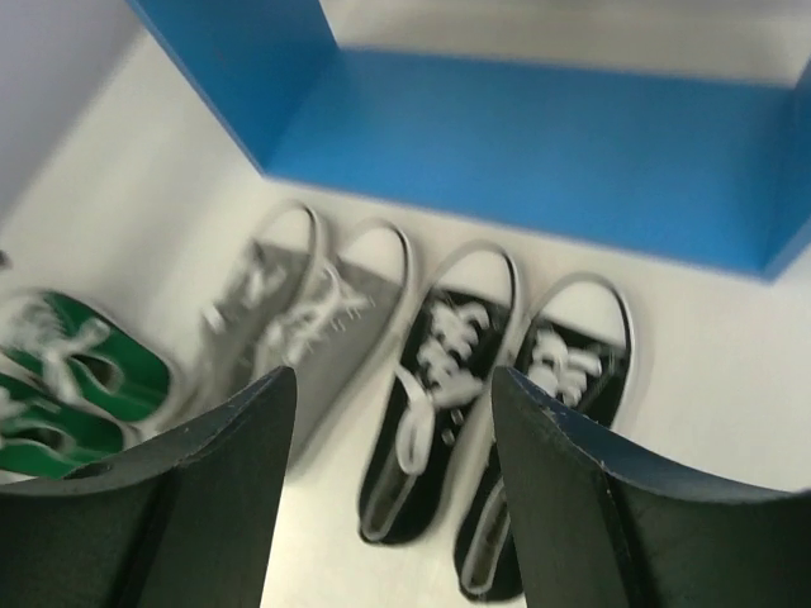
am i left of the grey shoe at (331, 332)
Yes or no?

No

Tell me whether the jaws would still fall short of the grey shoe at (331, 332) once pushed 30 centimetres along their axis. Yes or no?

No

